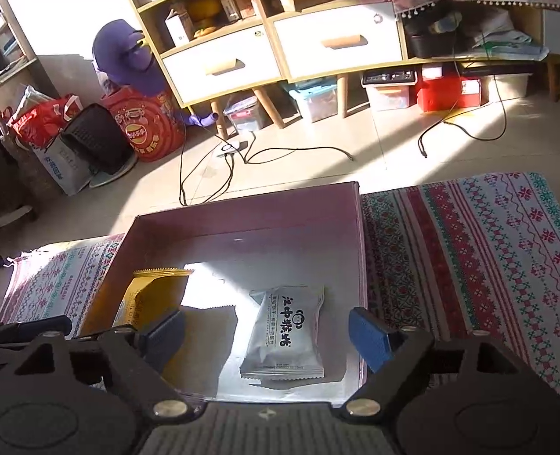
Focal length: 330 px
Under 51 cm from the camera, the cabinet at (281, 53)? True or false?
False
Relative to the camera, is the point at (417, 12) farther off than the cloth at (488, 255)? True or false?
True
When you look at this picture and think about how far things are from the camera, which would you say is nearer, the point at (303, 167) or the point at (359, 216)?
The point at (359, 216)
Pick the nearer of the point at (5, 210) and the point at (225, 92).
The point at (225, 92)
